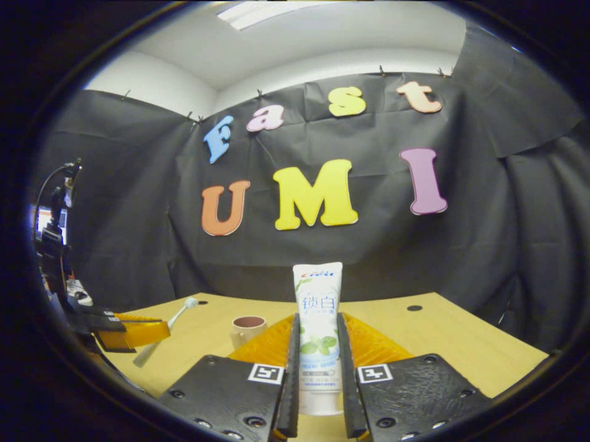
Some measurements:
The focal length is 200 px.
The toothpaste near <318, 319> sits 11.3 cm from the camera.
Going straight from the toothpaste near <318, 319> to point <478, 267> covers 78.7 cm.
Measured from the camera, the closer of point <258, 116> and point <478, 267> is point <478, 267>.
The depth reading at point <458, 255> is 54.2 cm.
